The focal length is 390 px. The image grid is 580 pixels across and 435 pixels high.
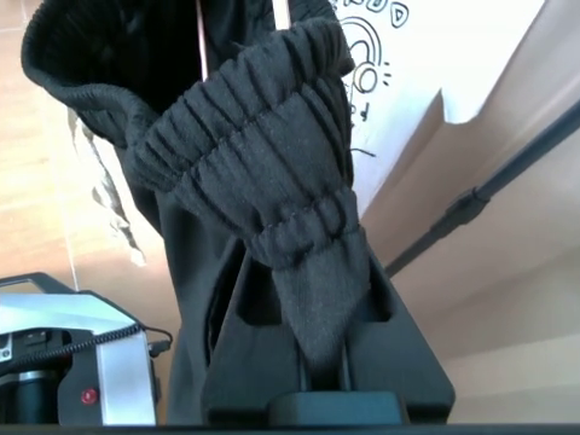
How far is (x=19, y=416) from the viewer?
75.2cm

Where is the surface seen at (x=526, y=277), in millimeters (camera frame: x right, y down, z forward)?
(412, 105, 696)

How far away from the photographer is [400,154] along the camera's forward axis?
32.13 inches

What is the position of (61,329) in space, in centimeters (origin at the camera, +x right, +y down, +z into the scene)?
(-50.4, 24.6, 82.5)

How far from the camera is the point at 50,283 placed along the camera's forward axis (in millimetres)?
876

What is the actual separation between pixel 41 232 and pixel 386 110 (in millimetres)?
1054

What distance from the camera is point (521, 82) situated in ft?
1.922

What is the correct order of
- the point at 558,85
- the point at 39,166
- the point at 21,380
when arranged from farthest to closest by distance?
the point at 39,166 > the point at 21,380 > the point at 558,85

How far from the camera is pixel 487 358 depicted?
0.838 m

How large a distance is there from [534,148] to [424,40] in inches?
12.84

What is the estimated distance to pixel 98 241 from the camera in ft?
3.863

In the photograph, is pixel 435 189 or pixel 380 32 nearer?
pixel 380 32

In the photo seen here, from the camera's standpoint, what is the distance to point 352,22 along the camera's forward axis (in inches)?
24.58

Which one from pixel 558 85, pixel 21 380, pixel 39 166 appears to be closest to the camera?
pixel 558 85

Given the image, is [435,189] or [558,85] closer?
[558,85]

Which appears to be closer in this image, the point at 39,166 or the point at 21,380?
the point at 21,380

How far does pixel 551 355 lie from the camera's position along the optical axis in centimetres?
70.0

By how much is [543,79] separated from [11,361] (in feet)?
3.558

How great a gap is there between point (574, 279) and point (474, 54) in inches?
15.09

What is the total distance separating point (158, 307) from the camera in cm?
112.8

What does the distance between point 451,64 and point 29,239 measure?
1198mm

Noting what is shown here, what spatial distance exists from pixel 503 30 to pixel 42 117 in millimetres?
1405

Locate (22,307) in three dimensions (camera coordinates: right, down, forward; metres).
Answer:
(-0.582, 0.196, 0.808)
